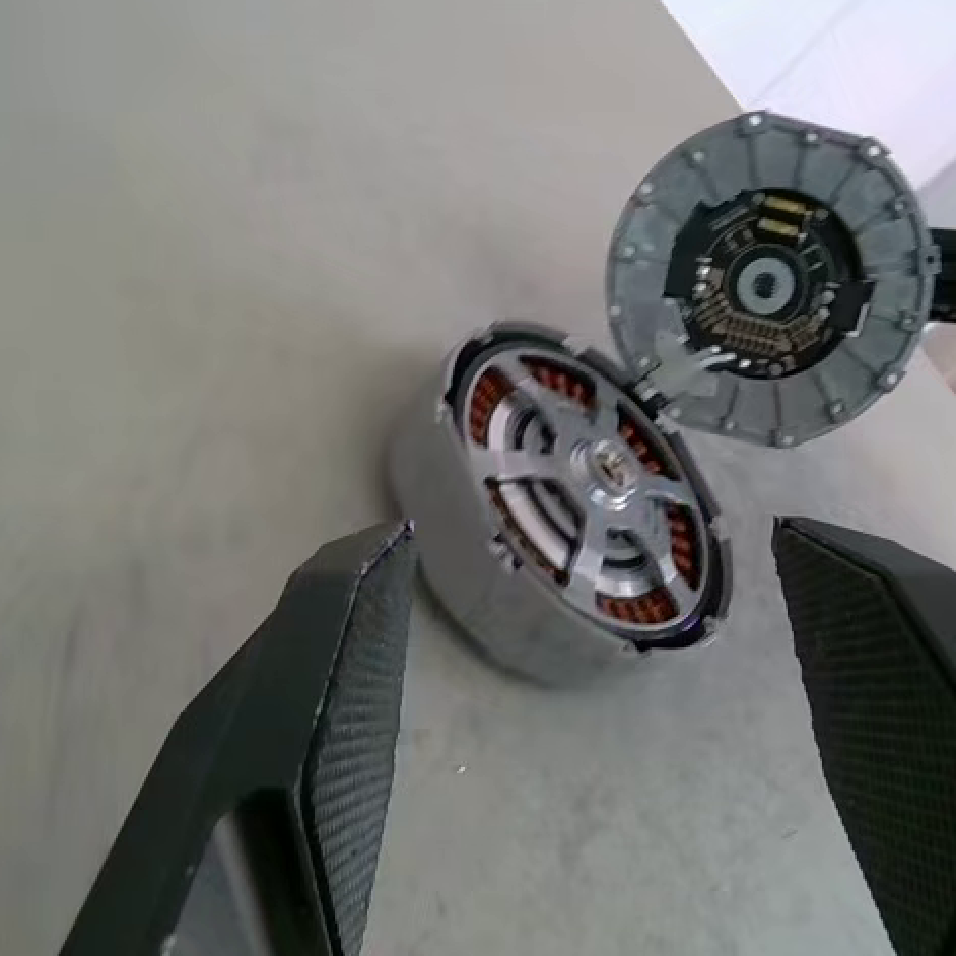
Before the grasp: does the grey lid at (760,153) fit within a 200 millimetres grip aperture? Yes
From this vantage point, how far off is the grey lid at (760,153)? 204 millimetres
